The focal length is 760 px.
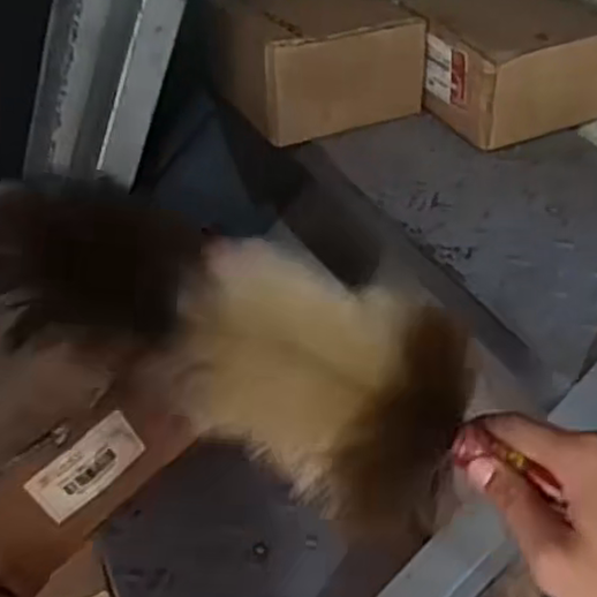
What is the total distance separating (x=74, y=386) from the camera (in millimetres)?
509

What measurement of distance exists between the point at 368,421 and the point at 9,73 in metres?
1.02

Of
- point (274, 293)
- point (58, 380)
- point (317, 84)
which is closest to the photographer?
point (274, 293)

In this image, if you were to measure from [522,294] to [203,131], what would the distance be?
19.59 inches

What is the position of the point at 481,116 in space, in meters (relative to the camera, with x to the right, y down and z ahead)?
(0.176, -0.176, 0.713)

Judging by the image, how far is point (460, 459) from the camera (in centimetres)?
37.5

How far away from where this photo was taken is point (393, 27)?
0.73 meters

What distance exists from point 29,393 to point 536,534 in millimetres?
313

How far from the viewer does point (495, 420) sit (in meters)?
0.39

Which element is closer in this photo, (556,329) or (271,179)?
(556,329)

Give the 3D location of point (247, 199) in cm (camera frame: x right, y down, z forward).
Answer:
(-6.5, -13.0, 100.3)

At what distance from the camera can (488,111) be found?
708mm

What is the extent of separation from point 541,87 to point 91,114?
1.398ft

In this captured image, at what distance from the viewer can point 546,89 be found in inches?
28.36

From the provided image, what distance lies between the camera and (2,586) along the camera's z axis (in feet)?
1.50

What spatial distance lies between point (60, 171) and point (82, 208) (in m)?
0.25

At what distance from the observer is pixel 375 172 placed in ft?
2.29

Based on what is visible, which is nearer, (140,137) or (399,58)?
(140,137)

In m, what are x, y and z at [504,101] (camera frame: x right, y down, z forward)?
(0.197, -0.189, 0.705)

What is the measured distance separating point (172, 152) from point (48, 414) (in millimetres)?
484

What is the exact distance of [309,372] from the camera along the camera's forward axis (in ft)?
1.29

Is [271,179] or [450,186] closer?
[450,186]

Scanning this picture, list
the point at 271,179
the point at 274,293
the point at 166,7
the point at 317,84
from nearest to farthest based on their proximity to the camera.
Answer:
the point at 274,293
the point at 166,7
the point at 317,84
the point at 271,179
